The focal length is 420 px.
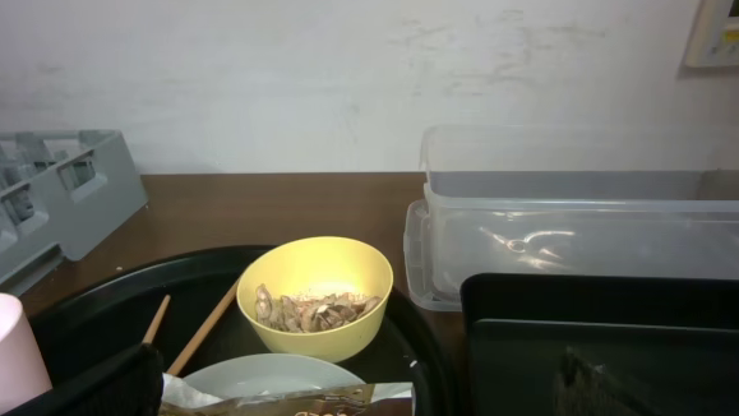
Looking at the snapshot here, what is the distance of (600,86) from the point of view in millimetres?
550

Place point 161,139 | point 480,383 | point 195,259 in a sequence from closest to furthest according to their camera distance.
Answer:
1. point 480,383
2. point 195,259
3. point 161,139

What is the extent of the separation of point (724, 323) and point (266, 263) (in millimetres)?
363

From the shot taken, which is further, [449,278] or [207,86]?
[207,86]

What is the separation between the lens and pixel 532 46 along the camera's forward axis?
0.53m

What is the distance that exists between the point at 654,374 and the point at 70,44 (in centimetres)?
77.8

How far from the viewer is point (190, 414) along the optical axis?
239 millimetres

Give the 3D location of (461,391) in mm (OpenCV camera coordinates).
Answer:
(61, 121, 273)

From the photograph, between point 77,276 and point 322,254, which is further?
point 77,276

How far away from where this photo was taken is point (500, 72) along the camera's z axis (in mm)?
553

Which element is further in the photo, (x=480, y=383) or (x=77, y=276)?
(x=77, y=276)

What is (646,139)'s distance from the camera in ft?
1.48

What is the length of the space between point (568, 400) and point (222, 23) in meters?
0.60

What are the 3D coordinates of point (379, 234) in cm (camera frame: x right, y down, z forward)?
(1.1, 3.0, 47.3)

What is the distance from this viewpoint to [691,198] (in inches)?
18.46

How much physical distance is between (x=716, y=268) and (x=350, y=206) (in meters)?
0.36

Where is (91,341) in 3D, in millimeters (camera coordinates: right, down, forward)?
(-234, 112, 337)

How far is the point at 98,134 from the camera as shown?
1.780 feet

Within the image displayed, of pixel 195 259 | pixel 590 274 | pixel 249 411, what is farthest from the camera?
pixel 195 259

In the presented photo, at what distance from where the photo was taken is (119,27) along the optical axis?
0.57m

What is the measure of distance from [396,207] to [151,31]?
1.370 feet

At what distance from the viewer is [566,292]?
0.32 meters
